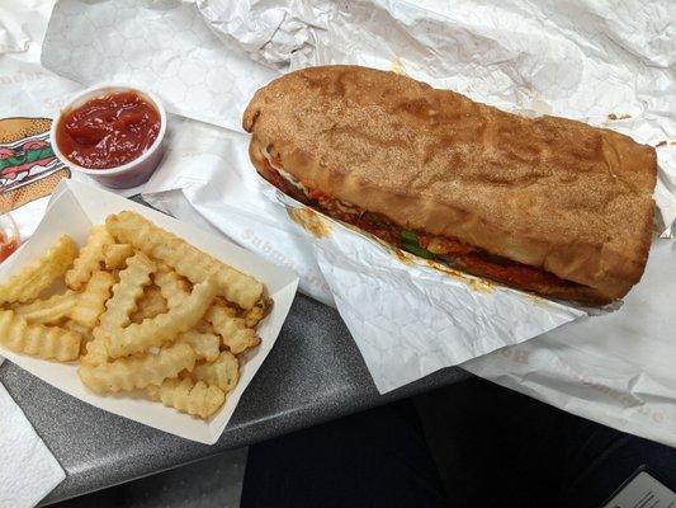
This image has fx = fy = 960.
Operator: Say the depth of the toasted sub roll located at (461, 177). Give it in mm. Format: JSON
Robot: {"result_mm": 498}
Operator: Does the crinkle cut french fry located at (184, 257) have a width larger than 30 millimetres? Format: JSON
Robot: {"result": false}
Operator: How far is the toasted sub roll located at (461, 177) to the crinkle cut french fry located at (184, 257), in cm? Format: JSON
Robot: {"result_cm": 14.8}
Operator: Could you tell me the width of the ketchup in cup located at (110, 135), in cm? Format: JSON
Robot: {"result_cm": 6.3}
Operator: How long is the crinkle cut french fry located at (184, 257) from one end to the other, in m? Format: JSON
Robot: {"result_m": 0.085}
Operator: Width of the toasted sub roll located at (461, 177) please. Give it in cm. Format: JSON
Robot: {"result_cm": 8.4}
